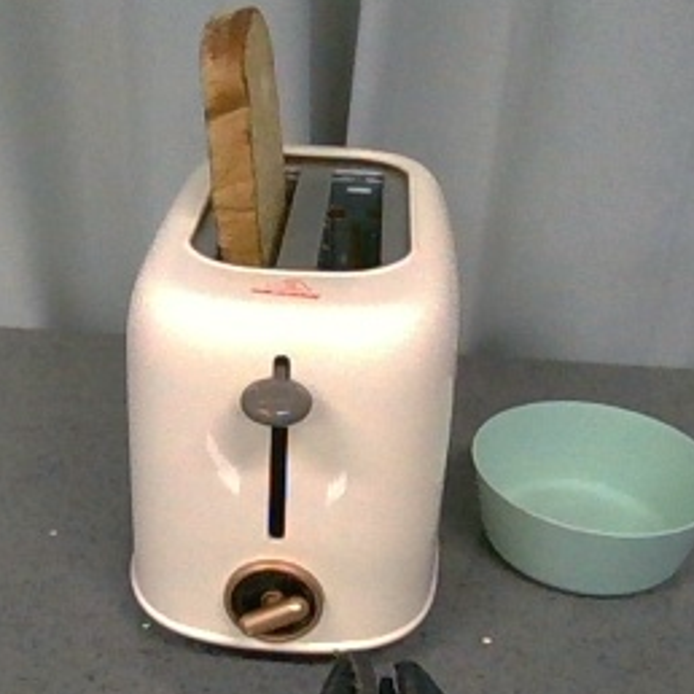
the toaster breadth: 120 millimetres
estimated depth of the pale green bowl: 566 millimetres
